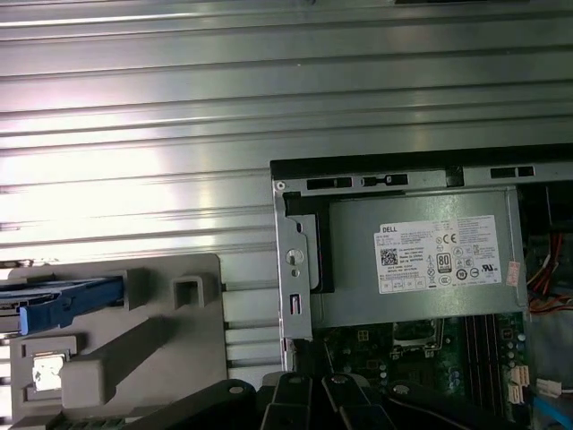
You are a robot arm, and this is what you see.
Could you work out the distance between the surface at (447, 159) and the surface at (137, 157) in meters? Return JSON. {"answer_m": 0.307}
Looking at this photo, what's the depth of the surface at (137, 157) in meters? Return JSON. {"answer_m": 0.377}
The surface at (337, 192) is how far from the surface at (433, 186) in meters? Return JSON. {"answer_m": 0.059}
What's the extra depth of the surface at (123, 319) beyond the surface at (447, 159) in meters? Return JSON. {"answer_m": 0.150}
